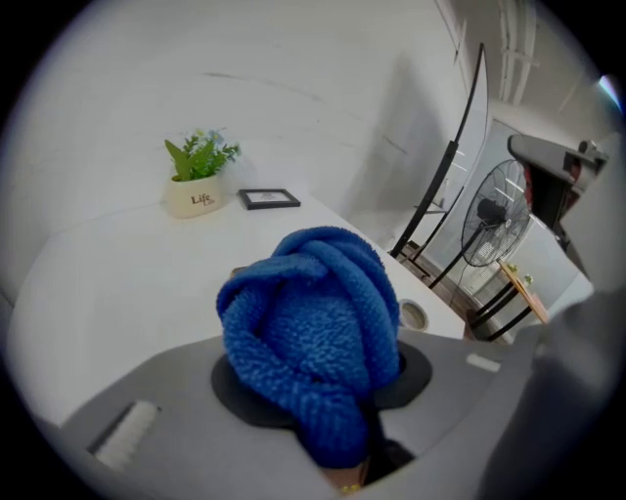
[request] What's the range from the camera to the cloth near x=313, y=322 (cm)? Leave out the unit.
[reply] 6.0
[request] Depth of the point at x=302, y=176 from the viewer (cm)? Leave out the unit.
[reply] 48.2
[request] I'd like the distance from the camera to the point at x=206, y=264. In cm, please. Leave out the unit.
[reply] 19.3
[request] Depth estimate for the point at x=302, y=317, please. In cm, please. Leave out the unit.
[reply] 6.1
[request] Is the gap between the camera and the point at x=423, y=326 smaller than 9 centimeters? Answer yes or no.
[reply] No
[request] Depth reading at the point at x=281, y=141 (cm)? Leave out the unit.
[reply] 36.5
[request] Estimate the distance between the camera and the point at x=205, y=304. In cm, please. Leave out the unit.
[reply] 15.0
